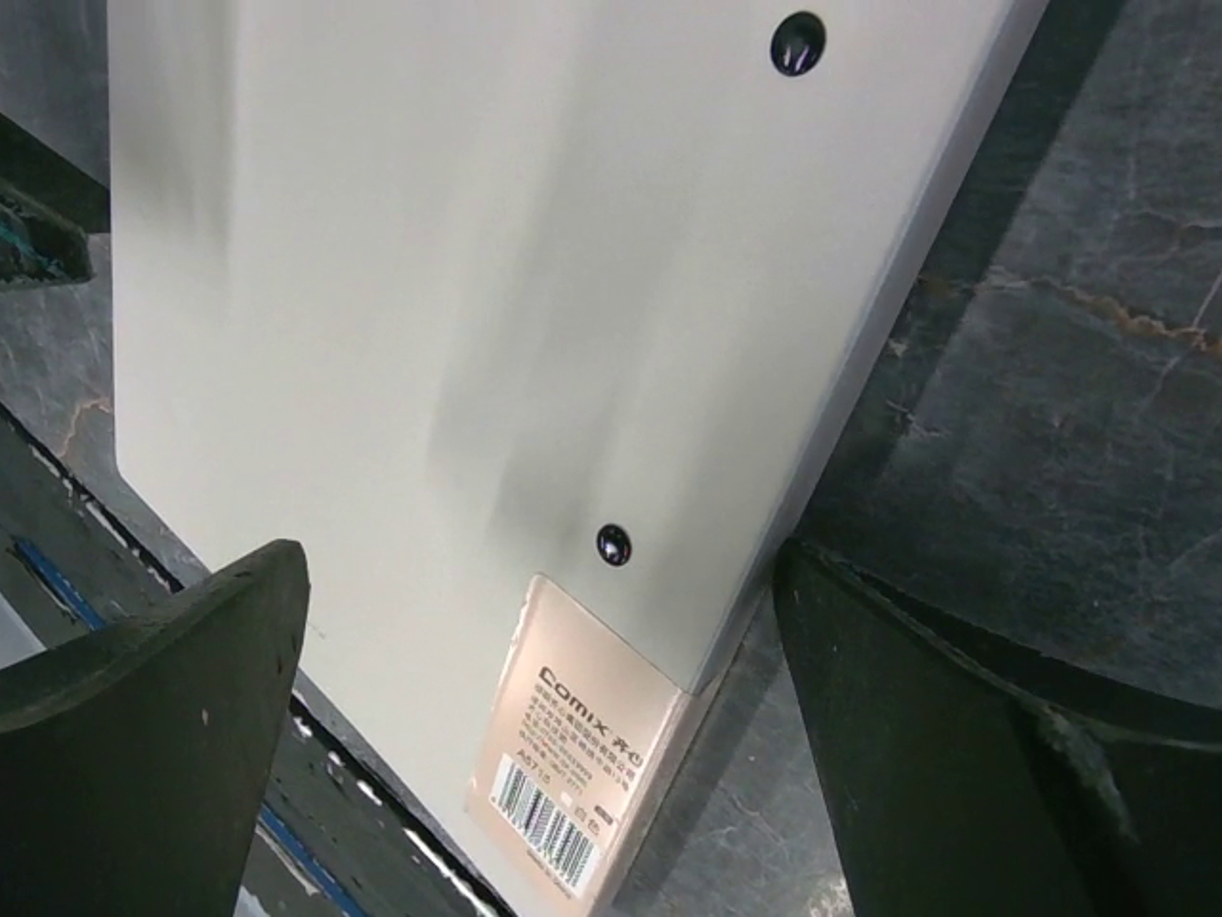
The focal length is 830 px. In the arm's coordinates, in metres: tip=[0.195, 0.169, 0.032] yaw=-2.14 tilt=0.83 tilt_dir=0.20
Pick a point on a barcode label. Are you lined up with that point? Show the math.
Barcode label: at (568, 851)
Going straight down, the gripper lands at: (607, 517)
Error right in the picture ≈ -0.005 m
Error up in the picture ≈ -0.084 m
Picture right, in the arm's axes = (cos(yaw), sin(yaw)) = (cos(-2.14), sin(-2.14)) = (-0.539, -0.842)
Picture up, in the arm's axes = (-sin(yaw), cos(yaw)) = (0.842, -0.539)
Move = error right * picture right + error up * picture up = -0.005 * (-0.539, -0.842) + (-0.084) * (0.842, -0.539) = (-0.068, 0.049) m
New position = tip + move = (0.195, 0.169) + (-0.068, 0.049) = (0.127, 0.218) m
Distance to move = sqrt((-0.068)^2 + 0.049^2) = 0.084 m
Lined up (within 0.02 m)? 0.084 >= 0.02, so no
